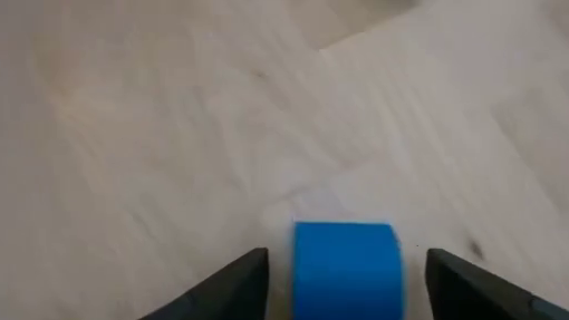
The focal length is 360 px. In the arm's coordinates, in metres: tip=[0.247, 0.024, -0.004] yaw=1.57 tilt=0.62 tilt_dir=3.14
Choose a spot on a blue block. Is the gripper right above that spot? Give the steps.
Blue block: at (345, 280)
Going straight down, the gripper lands at: (347, 260)
Error right in the image ≈ -0.002 m
Error up in the image ≈ -0.007 m
Image right, in the arm's axes = (cos(yaw), sin(yaw)) = (cos(1.57), sin(1.57)) = (0.001, 1.000)
Image up, in the arm's axes = (-sin(yaw), cos(yaw)) = (-1.000, 0.001)
Move = error right · image right + error up · image up = -0.002 · (0.001, 1.000) + (-0.007) · (-1.000, 0.001) = (0.007, -0.002) m
Goal = tip + move = (0.247, 0.024) + (0.007, -0.002) = (0.254, 0.022) m
Distance to move = √(0.007² + (-0.002)²) = 0.007 m
Lined up (within 0.02 m)? 0.007 < 0.02, so yes
